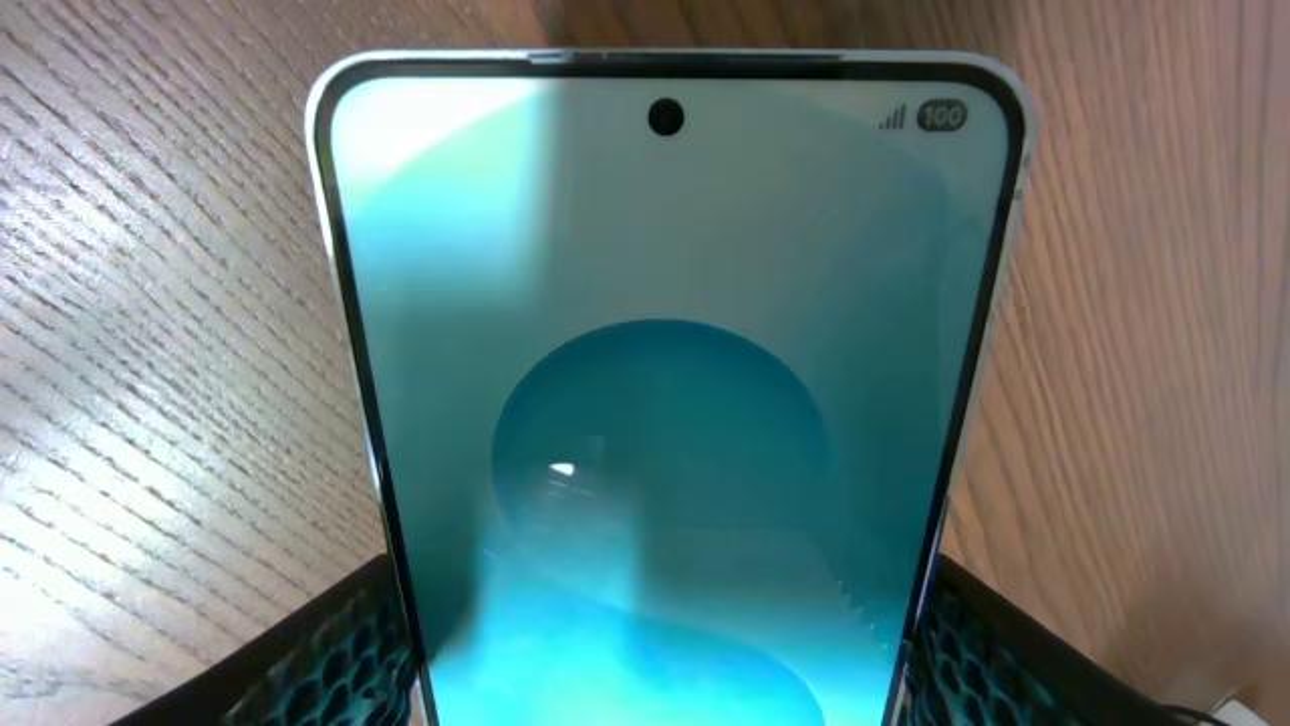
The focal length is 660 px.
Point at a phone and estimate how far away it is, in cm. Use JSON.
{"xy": [670, 243], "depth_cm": 6.8}
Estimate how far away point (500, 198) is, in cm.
6.7
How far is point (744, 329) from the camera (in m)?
0.071
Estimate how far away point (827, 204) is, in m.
0.066
